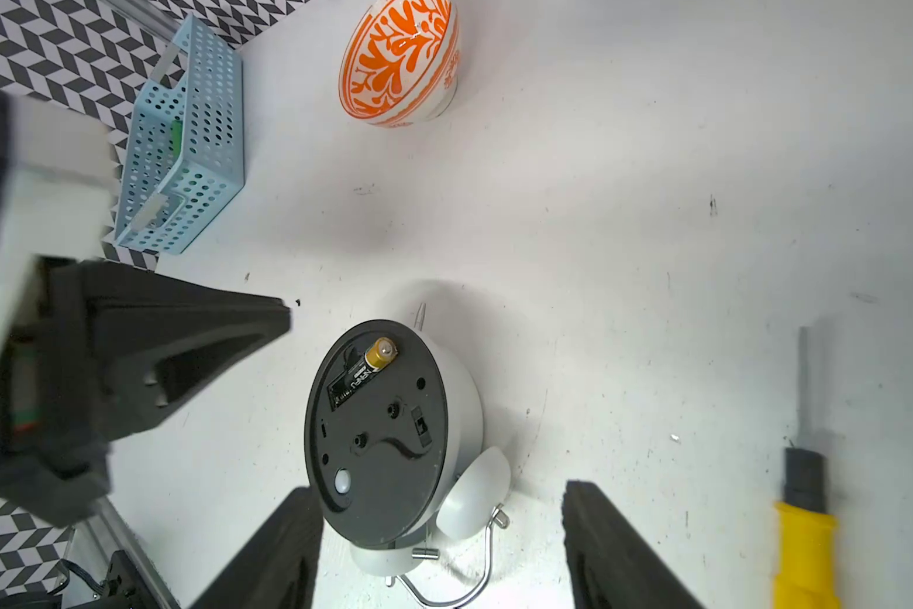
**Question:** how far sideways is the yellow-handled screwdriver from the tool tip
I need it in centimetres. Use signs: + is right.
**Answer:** 13.6

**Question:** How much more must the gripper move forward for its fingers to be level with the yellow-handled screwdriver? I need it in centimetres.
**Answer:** 1.9

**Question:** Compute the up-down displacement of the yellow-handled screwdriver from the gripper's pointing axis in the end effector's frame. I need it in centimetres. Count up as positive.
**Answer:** -6.9

